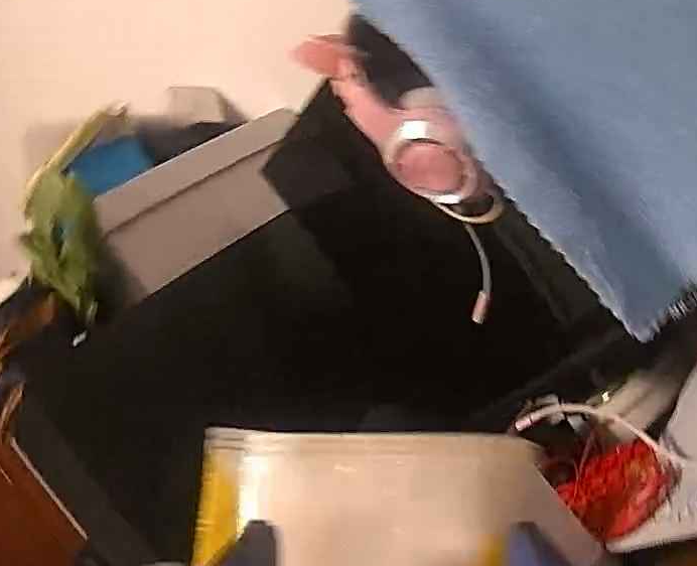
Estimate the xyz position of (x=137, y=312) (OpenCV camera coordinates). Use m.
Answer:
(-0.205, 0.026, 0.708)

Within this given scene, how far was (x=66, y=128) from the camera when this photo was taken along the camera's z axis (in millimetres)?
806

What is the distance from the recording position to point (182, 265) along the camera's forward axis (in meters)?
0.77

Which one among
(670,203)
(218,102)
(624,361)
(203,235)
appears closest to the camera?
(670,203)

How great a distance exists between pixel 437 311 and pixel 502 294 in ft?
0.27

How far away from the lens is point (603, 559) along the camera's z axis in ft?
1.48

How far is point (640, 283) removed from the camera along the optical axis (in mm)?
516

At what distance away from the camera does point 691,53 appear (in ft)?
1.48

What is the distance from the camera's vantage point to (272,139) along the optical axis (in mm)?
895

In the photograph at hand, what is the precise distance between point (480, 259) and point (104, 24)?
2.511 ft

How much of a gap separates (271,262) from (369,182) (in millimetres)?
158

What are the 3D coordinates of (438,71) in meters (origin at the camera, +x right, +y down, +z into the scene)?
(0.066, -0.160, 0.545)

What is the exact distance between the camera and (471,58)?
0.53 metres

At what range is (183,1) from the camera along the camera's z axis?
958 millimetres

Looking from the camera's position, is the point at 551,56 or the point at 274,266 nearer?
the point at 551,56

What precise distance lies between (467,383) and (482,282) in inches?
4.97

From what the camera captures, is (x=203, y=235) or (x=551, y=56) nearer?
(x=551, y=56)

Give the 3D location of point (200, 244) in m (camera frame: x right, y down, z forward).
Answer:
(-0.157, -0.043, 0.788)

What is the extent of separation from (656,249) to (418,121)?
20.4 centimetres

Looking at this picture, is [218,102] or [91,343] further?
[218,102]

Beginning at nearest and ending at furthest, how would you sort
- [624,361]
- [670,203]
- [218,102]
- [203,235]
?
[670,203]
[624,361]
[203,235]
[218,102]

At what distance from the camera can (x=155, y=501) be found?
63.4 centimetres

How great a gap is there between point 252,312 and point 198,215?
0.422 ft
